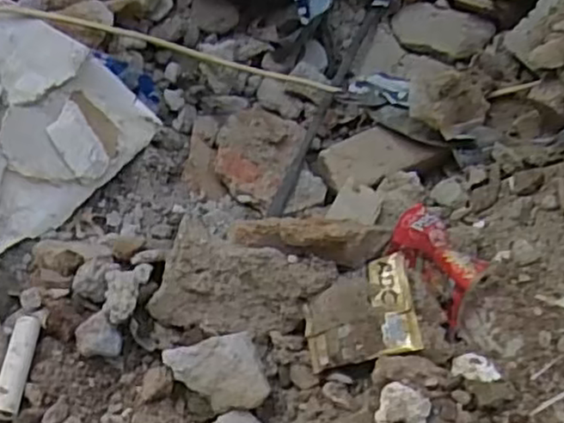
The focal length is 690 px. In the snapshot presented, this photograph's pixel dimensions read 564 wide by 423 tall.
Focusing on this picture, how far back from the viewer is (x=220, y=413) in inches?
24.42

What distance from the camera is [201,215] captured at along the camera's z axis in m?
0.77

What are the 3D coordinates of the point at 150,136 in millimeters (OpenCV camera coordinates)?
(-141, -81, 747)

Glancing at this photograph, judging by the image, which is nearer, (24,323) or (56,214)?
(24,323)

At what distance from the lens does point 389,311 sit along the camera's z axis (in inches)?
23.09

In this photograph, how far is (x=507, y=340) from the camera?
0.57 m

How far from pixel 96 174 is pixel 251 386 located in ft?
0.90

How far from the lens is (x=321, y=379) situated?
62.2 cm

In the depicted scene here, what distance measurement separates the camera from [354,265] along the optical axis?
637 millimetres

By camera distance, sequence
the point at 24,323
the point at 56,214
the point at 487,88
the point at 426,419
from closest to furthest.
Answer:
1. the point at 426,419
2. the point at 24,323
3. the point at 56,214
4. the point at 487,88

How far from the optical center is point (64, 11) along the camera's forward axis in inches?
29.76

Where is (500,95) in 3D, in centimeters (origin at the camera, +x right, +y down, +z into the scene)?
(25.3, -13.4, 79.8)

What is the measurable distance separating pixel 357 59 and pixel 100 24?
31.7cm

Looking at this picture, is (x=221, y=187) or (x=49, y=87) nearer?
(x=49, y=87)

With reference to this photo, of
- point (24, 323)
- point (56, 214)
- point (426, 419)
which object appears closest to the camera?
point (426, 419)

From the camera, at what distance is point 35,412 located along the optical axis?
60.1 centimetres

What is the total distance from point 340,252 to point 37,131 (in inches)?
12.75

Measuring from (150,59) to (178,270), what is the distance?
0.30 meters

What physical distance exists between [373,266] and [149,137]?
29.2cm

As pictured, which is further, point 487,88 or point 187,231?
point 487,88

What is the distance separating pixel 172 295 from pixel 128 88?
0.23 meters

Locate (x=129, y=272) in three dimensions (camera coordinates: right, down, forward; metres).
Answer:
(-0.147, 0.058, 0.667)

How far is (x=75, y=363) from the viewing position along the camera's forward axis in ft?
2.09
